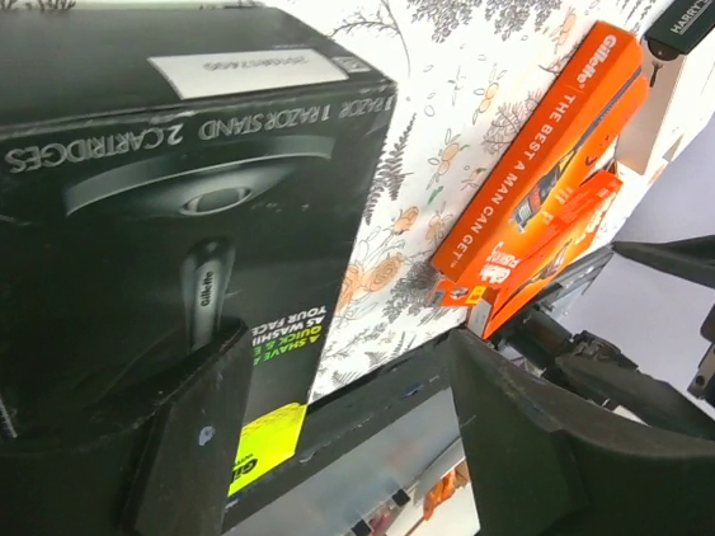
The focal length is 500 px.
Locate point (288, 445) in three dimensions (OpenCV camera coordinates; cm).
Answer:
(-3.1, 8.1, 22.6)

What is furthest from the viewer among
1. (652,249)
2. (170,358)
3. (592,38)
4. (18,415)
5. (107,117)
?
(592,38)

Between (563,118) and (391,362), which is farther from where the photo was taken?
(391,362)

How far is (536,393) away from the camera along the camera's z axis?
0.307 ft

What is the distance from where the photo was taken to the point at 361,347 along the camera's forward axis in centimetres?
35.6

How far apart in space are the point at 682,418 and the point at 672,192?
0.619m

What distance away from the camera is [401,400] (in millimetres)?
519

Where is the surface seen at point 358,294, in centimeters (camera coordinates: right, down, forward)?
(0.1, 1.6, 30.0)

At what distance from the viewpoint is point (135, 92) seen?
8.5cm

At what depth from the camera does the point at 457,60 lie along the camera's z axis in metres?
0.224

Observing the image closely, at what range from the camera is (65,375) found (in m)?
0.107

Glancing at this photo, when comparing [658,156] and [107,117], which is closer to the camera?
[107,117]

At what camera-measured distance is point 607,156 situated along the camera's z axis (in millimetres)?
475

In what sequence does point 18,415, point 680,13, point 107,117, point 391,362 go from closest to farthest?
point 107,117
point 18,415
point 680,13
point 391,362

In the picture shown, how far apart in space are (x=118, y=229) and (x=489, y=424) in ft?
0.279

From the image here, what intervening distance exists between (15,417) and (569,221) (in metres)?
0.439

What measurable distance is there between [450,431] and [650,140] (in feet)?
2.000

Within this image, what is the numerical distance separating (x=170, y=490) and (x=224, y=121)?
6.8 centimetres

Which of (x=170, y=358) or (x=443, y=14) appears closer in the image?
(x=170, y=358)

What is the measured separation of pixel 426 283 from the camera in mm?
365

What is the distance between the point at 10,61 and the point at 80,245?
3.3cm

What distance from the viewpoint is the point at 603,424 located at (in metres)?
0.077

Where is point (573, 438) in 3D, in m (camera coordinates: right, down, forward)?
(0.030, 0.024, 0.069)
